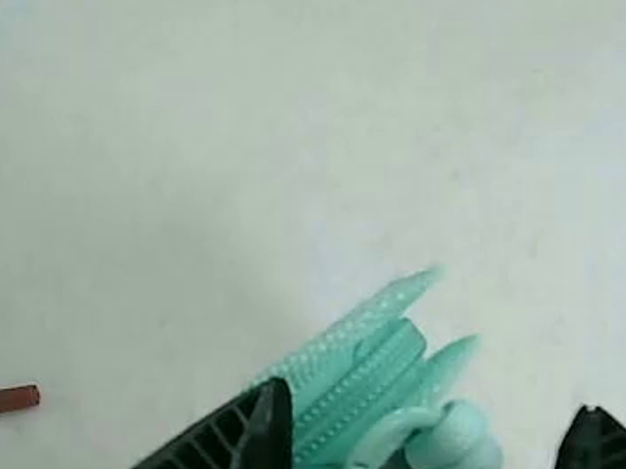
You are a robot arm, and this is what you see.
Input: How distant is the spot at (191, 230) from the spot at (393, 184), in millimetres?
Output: Around 81 millimetres.
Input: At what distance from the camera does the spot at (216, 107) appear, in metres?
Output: That's 0.328 metres.
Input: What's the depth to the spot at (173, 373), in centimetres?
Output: Somewhere near 30.7 centimetres.
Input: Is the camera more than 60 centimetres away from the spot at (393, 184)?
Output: No
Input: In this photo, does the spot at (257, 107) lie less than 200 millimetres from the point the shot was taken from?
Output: No
